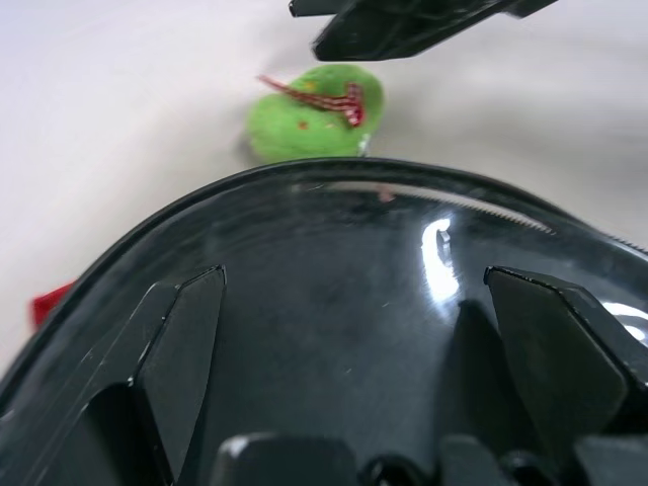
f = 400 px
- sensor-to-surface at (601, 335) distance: 65 mm
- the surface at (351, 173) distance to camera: 136 mm
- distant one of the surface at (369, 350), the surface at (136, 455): The surface at (369, 350)
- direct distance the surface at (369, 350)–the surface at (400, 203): 51 mm
